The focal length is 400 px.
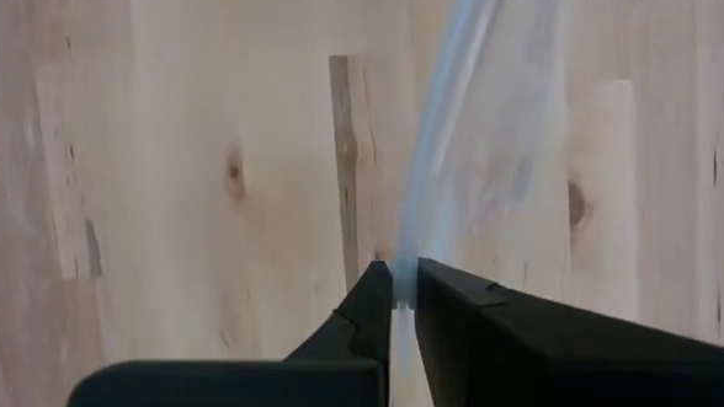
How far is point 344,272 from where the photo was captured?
0.208m

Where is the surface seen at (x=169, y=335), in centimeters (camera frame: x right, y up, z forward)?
(-9.5, -6.5, 19.4)

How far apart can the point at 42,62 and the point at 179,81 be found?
0.193ft

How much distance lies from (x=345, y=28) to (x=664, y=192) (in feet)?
0.693

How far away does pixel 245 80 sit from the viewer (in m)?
0.193

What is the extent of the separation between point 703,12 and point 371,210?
231mm

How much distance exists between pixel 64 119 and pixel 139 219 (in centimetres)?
5.6

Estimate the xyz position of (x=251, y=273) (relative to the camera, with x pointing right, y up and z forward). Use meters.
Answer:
(-0.055, -0.035, 0.200)

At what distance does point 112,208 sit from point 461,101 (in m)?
0.182

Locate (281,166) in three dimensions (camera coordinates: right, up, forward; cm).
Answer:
(-4.0, 1.8, 19.9)

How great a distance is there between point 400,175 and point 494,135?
5.7cm

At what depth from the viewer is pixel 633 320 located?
242 mm

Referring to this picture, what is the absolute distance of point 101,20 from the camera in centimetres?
18.1

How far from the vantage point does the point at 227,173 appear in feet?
0.639

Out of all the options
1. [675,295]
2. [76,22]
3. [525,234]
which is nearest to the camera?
[76,22]

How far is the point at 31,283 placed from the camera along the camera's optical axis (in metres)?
0.182

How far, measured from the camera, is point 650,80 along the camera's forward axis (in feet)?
0.765

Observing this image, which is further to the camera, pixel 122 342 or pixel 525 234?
pixel 525 234

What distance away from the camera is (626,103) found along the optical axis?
0.758 feet

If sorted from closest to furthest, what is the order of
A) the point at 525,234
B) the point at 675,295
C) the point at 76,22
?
the point at 76,22, the point at 525,234, the point at 675,295

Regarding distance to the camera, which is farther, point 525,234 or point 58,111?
point 525,234

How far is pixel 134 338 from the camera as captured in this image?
191 millimetres

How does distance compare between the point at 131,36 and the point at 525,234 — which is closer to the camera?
the point at 131,36
